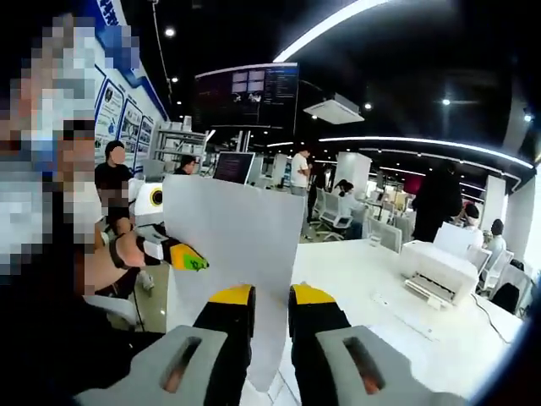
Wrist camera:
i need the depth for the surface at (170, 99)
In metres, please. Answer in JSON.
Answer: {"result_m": 3.376}
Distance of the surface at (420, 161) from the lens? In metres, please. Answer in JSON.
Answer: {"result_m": 4.040}
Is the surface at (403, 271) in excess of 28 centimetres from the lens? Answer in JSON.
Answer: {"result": true}
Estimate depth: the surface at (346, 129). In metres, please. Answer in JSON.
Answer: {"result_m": 4.225}
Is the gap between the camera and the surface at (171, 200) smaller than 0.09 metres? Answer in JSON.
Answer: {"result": false}
